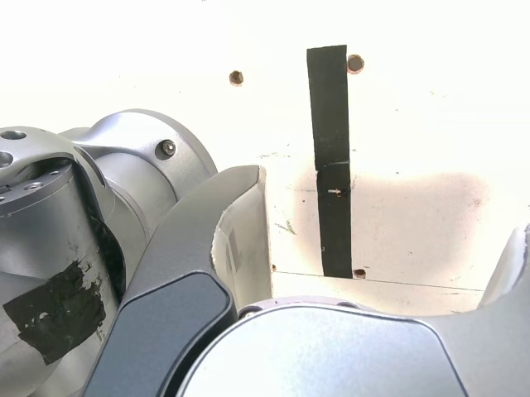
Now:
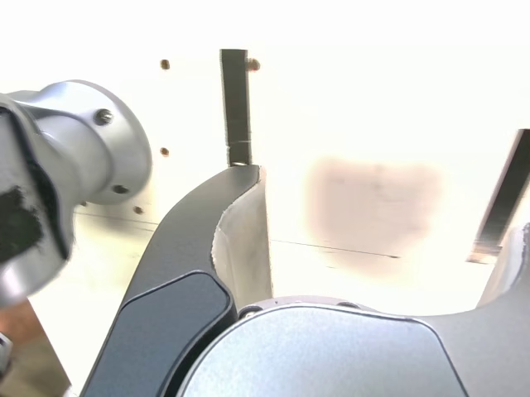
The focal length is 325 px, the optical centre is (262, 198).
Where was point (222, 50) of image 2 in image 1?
[310, 50]
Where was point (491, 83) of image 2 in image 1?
out of view
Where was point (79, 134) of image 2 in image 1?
[139, 172]
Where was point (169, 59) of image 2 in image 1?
[241, 71]
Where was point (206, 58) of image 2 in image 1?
[290, 63]
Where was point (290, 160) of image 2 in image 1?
[402, 182]
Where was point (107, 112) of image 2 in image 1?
[169, 143]
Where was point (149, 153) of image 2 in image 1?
hidden
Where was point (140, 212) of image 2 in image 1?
hidden
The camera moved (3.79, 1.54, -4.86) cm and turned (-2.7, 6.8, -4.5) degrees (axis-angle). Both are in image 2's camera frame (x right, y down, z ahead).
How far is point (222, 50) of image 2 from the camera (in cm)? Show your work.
Match in image 1: (310, 50)
Lens distortion: small
Corrected for the turn = (310, 50) rotated by (2.7, -6.8, 4.5) degrees = (284, 36)
Disparity in x = 284 - 222 = 62 px
Pixels from centre = 284 - 262 = 22 px
Depth = (focal length * move right - pixels from centre * move ahead) / disparity = (325 * 3.79 - 22 * (-4.86)) / 62 = (1231.75 - (-106.92)) / 62 = 1338.67 / 62 = 21.6 cm
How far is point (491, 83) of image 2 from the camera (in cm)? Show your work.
Match in image 1: out of view, so can't triangulate
Depth: about 18.9 cm
